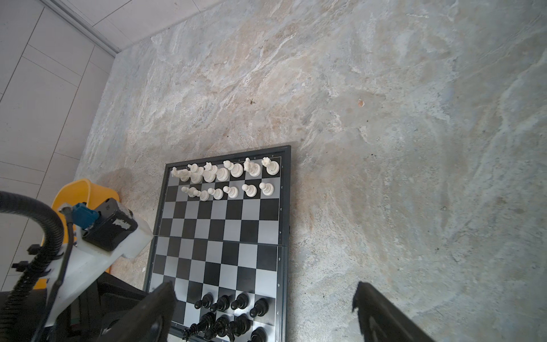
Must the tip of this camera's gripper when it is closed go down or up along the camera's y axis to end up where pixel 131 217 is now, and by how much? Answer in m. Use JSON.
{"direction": "up", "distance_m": 0.022}

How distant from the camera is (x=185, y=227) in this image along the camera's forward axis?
31.2 cm

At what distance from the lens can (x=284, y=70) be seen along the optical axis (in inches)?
12.94

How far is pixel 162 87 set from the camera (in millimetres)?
487

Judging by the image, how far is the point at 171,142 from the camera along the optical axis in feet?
1.365

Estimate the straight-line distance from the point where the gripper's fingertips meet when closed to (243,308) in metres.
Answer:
0.168

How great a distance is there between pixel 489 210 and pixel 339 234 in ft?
0.447

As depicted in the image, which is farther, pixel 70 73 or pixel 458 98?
pixel 70 73

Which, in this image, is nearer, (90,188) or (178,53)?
(90,188)

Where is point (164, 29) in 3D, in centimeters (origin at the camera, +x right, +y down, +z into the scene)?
(-29.1, -42.8, 56.7)

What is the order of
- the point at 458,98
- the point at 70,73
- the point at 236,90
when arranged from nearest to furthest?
the point at 458,98 → the point at 236,90 → the point at 70,73

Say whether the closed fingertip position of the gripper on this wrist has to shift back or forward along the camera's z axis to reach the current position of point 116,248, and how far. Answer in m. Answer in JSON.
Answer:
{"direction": "forward", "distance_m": 0.075}

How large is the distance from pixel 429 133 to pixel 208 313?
342mm

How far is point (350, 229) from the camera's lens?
22.7 centimetres

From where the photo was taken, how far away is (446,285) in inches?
7.14

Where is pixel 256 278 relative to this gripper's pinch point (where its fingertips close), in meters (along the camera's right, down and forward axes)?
(-0.008, 0.060, 0.146)

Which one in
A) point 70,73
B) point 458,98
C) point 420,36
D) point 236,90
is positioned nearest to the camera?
point 458,98

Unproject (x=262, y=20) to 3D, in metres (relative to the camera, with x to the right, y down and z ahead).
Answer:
(-0.002, -0.305, 0.383)

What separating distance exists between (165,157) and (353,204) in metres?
0.375

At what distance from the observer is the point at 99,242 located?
6.29 inches

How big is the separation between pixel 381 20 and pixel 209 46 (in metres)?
0.347

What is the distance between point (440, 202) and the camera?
0.649ft

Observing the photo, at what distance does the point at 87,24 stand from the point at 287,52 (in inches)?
28.43

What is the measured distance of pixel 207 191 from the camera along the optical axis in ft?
1.008

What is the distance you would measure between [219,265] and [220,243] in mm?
27

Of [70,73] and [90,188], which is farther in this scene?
[70,73]

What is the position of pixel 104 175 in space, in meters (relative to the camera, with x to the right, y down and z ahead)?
(-0.417, -0.023, 0.506)
